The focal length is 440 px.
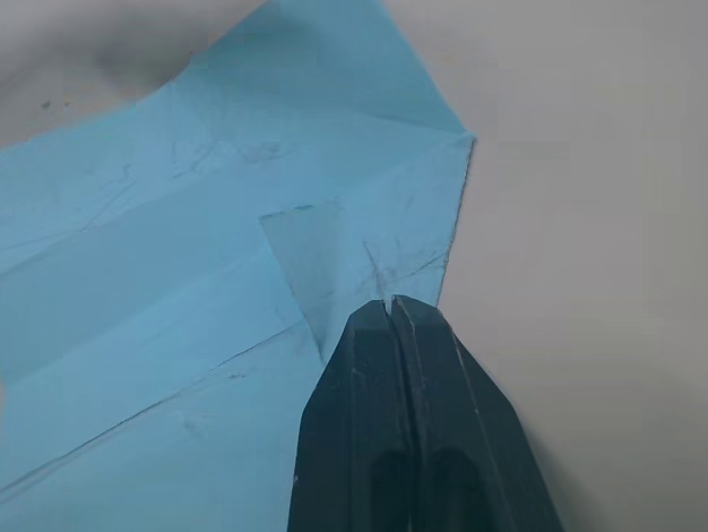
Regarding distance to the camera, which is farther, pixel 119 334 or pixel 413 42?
pixel 413 42

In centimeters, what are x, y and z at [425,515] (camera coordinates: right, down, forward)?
(0.9, 3.3, 5.8)

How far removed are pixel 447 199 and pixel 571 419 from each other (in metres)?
0.059

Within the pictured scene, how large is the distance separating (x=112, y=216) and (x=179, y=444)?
7.0 centimetres

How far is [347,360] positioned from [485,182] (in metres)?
0.071

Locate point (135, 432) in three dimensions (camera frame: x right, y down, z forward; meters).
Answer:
(-0.047, 0.036, 0.093)

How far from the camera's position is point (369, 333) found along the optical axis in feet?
0.249

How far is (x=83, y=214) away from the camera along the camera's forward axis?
0.127 meters

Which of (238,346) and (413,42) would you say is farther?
(413,42)

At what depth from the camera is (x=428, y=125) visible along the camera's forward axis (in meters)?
0.130

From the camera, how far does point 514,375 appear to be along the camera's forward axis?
0.096m

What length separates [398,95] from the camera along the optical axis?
13.6 cm

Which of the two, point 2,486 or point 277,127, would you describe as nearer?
point 2,486

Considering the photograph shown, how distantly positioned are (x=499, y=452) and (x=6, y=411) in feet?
0.344

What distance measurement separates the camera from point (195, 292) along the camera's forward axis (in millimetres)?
111

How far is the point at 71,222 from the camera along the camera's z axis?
0.126m

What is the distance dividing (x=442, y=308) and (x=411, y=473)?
0.160 ft

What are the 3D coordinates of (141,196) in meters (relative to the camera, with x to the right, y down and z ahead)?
(-0.062, -0.020, 0.128)

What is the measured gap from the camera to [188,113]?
0.460 ft

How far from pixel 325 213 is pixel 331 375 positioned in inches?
2.17

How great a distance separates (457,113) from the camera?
13.0 centimetres
